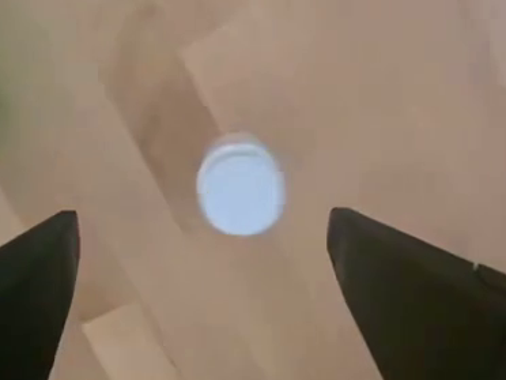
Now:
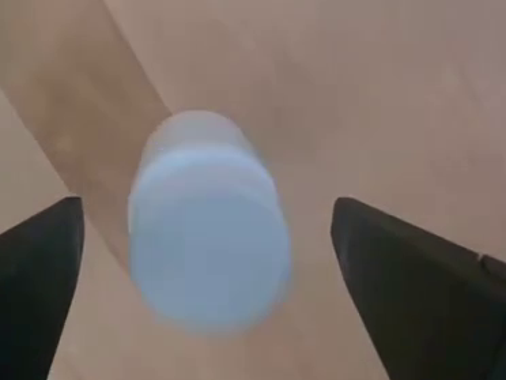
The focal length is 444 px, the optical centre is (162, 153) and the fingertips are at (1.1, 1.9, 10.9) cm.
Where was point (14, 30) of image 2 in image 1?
[130, 81]
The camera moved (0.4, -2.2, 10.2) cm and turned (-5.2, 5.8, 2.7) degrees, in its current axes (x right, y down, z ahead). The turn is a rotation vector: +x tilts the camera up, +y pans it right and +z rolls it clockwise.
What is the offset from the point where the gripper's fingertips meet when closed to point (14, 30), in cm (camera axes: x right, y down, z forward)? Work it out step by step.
Same point in image 1: (130, 81)
Lens distortion: small
Corrected for the turn = (130, 81) rotated by (5.2, -5.8, -2.7) degrees = (79, 40)
Shift in x = 79 − 14 = 65 px
Pixels from centre = 79 − 162 = -83 px
Depth = (focal length × move right − pixels from centre × move ahead) / shift = (444 × 0.4 − (-83) × 10.2) / 65 = (177.6 − (-846.6)) / 65 = 1024.2 / 65 = 15.8 cm
Right of the camera = (x − centre x) × depth / focal length = (14 − 162) × 15.8 / 444 = -5.3 cm
Down from the camera = (y − centre y) × depth / focal length = (30 − 153) × 15.8 / 444 = -4.4 cm
From the fingertips = (right, down, depth) − fingertips = (-5.3, -4.4, 15.8) − (1.1, 1.9, 10.9) = (-6.4, -6.3, 4.9) cm
Between the fingers? no
